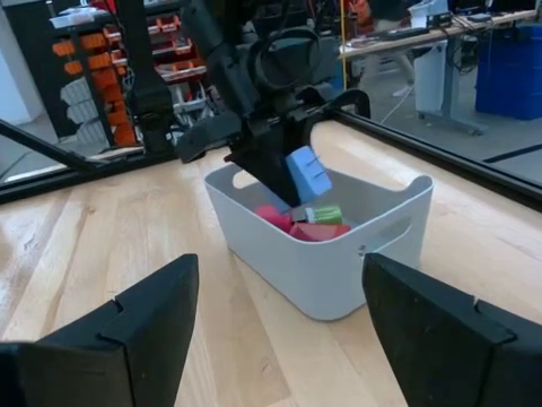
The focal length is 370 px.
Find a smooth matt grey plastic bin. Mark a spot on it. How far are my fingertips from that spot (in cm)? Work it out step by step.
Where the fingertips would meet: at (279, 269), depth: about 10.9 cm
Smooth matt grey plastic bin: at (312, 270), depth: about 25.9 cm
Forward = object depth - fingertip depth = 25.9 - 10.9 = 15.0 cm
Right of the fingertips: about 3.7 cm
Down from the fingertips: about 2.7 cm
Straight-line distance = sqrt(forward^2 + right^2 + down^2) = sqrt(15.0^2 + 3.7^2 + 2.7^2) = 15.7 cm
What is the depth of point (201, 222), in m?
0.48
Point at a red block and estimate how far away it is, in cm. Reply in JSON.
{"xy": [308, 232], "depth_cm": 35.6}
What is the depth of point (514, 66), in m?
2.73
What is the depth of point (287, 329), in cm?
29.0
